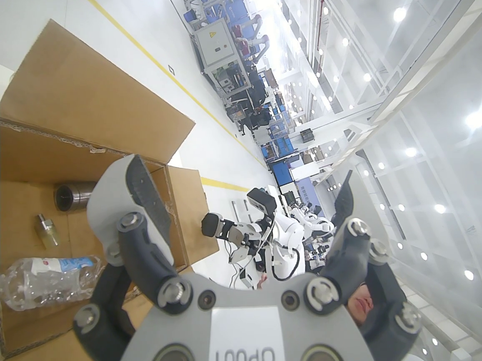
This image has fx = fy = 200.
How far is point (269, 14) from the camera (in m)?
6.87
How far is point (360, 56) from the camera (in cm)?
620.0
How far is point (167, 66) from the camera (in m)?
2.64
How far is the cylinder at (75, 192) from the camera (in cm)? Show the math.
True size ~ 5.3 cm
Edges: (75, 182), (76, 210)
Apparent size = sqrt((76 - 75)**2 + (210 - 182)**2) = 28 px
Distance from the camera = focal length * true size / apparent size = 200 * 5.3 / 28 = 37.9 cm
